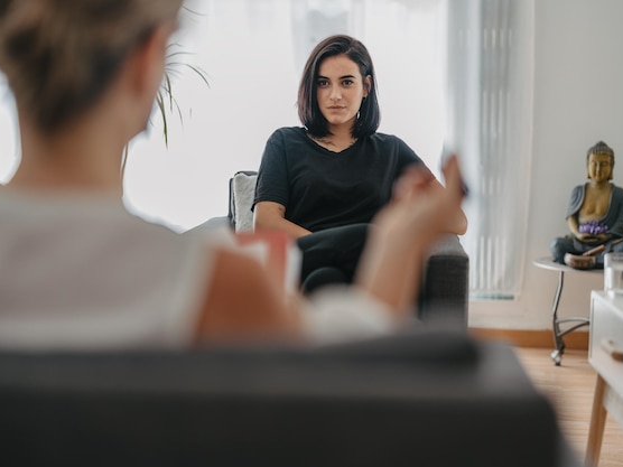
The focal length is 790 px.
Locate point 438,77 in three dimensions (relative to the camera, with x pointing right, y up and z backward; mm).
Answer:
(587, 719, -3658)

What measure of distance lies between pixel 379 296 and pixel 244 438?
315mm

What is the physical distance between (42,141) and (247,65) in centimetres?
323

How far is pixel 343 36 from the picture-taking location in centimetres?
272

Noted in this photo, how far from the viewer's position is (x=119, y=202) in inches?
23.1

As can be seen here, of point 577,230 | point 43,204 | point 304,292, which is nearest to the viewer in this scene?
point 43,204

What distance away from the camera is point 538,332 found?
3685mm

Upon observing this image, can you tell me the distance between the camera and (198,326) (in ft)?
1.74

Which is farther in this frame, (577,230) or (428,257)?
(577,230)

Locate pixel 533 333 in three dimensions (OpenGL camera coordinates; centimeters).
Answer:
(103, -46, -369)

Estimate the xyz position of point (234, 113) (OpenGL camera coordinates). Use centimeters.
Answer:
(-37, 57, -378)

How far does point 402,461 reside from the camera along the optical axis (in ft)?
1.45

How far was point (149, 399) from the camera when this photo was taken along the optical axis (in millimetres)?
449

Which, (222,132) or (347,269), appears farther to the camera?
(222,132)

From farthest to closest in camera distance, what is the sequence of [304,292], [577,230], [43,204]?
1. [577,230]
2. [304,292]
3. [43,204]

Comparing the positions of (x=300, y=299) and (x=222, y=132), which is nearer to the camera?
(x=300, y=299)

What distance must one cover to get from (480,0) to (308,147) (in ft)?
4.59

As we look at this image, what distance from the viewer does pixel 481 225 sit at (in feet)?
12.0

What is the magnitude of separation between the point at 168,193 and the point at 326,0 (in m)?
1.18

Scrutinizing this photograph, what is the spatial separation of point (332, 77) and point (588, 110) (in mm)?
1508

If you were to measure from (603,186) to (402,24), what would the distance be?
3.80 ft

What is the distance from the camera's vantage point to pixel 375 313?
23.0 inches

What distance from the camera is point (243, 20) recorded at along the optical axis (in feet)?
12.3
